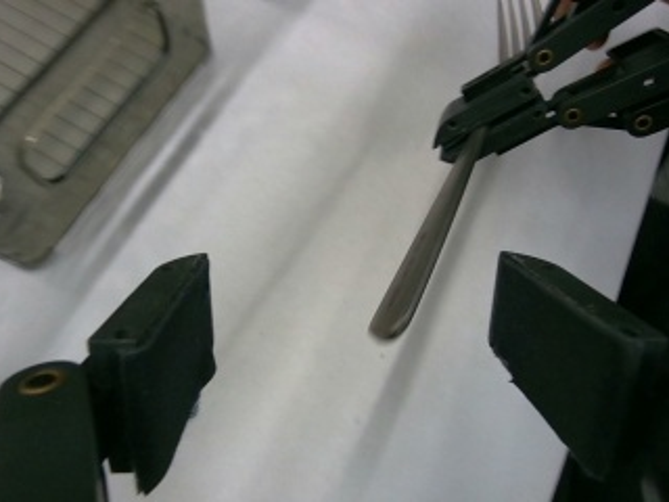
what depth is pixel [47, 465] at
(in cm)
~5.0 cm
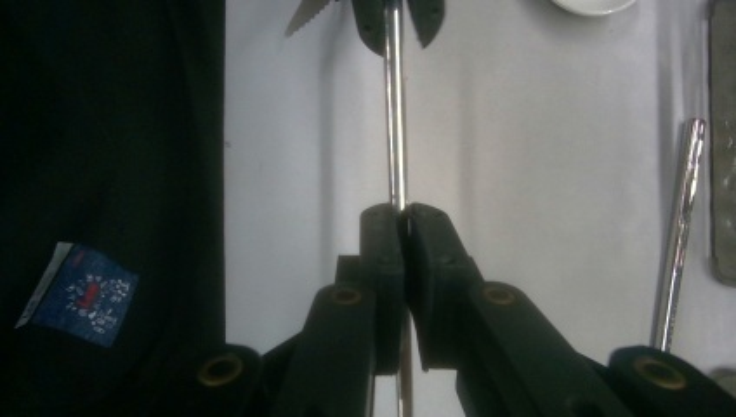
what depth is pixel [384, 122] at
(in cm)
~19.1 cm
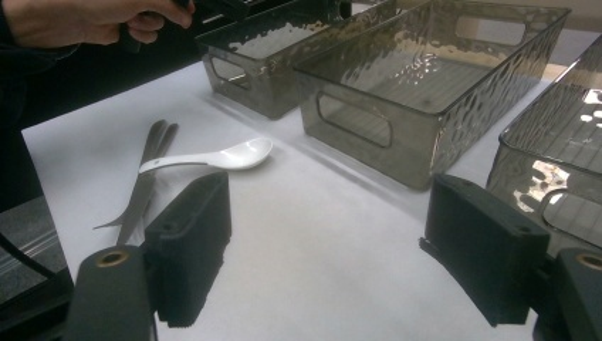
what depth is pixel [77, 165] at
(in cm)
~35.4 cm
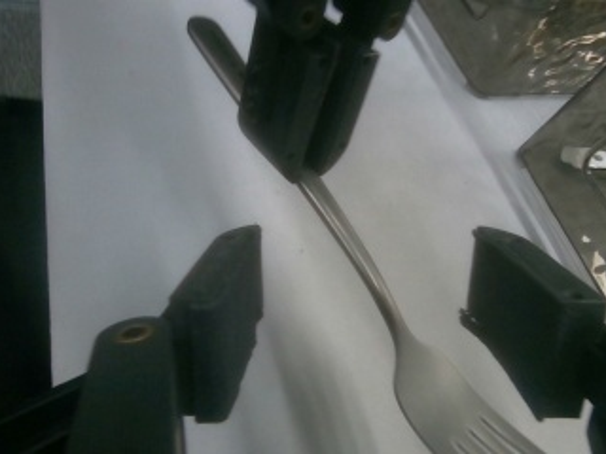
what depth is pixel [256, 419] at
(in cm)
~13.9 cm
